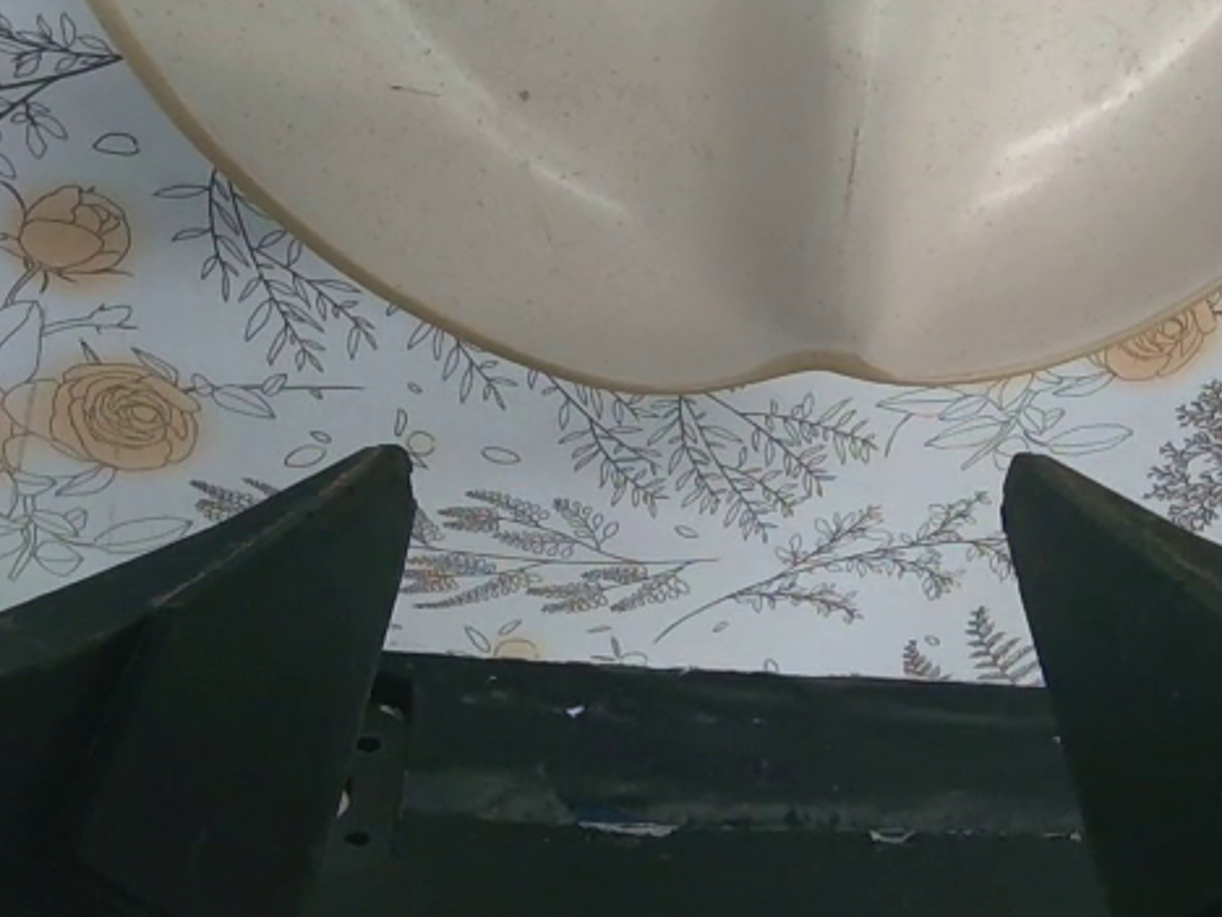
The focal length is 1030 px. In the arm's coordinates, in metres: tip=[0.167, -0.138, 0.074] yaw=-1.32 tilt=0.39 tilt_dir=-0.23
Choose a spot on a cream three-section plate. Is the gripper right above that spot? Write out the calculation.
Cream three-section plate: pixel (680, 48)
Where the gripper would land: (681, 388)
Error right in the picture ≈ 0.004 m
Error up in the picture ≈ 0.051 m
Picture right, in the arm's axes = (cos(yaw), sin(yaw)) = (cos(-1.32), sin(-1.32)) = (0.248, -0.969)
Picture up, in the arm's axes = (-sin(yaw), cos(yaw)) = (0.969, 0.248)
Move = error right * picture right + error up * picture up = 0.004 * (0.248, -0.969) + 0.051 * (0.969, 0.248) = (0.050, 0.009) m
Target = tip + move = (0.167, -0.138) + (0.050, 0.009) = (0.217, -0.129) m
Distance to move = sqrt(0.050^2 + 0.009^2) = 0.051 m
Lined up (within 0.02 m)? 0.051 >= 0.02, so no
